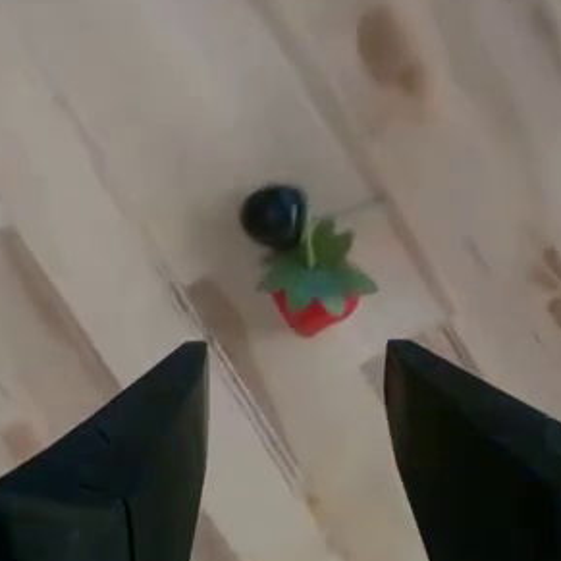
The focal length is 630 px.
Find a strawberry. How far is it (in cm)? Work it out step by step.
Location: (317, 284)
Edges: (295, 246), (347, 316)
Size in the image = √((347 - 295)² + (316 - 246)²) = 87 px
Physical size ≈ 3.4 cm
Distance = focal length · physical size / size in the image = 630 · 3.4 / 87 = 24.6 cm
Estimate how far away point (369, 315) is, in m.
0.25
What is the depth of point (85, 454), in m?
0.07
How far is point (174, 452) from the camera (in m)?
0.07
